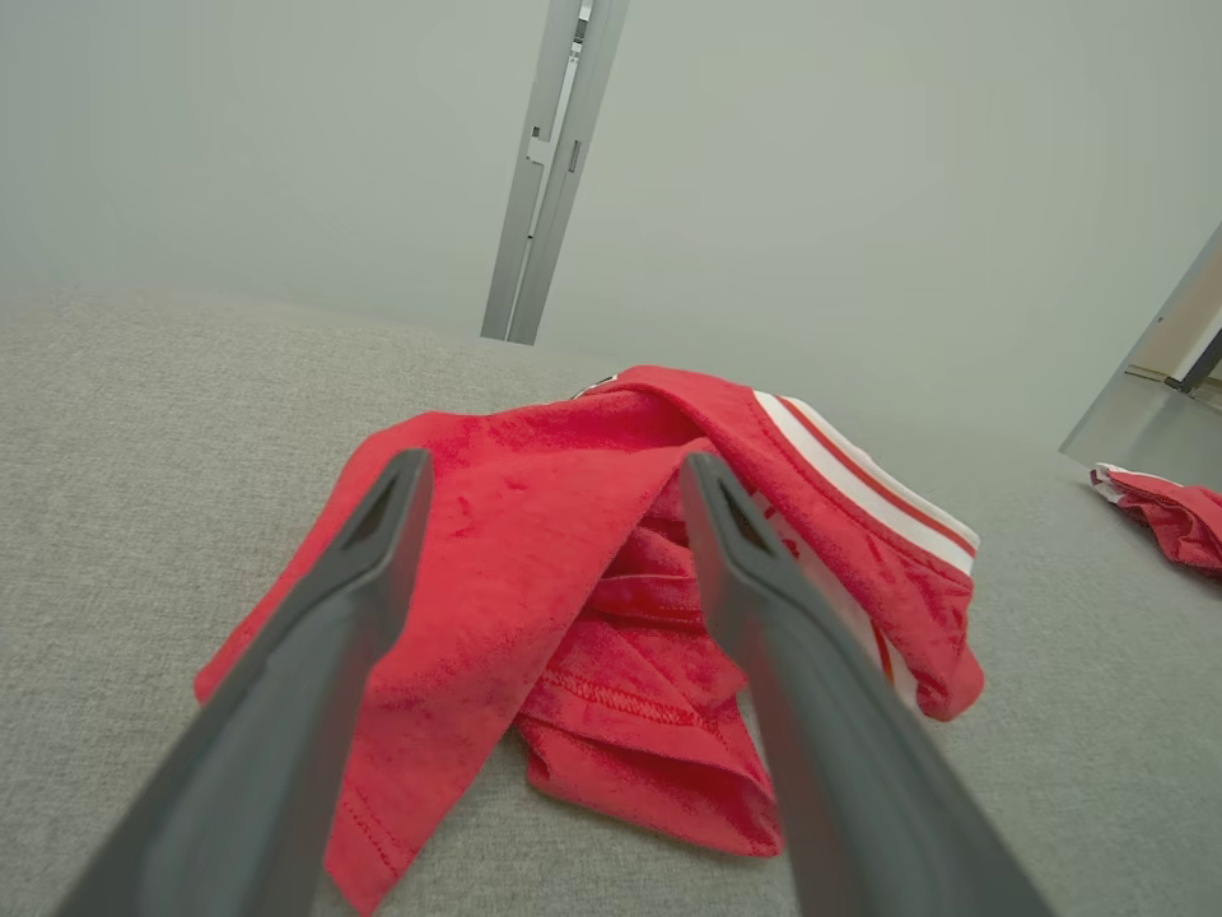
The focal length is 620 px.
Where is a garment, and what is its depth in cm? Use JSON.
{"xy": [539, 561], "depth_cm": 18.8}
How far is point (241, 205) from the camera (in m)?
0.707
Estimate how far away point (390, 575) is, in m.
0.081
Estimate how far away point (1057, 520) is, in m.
0.464
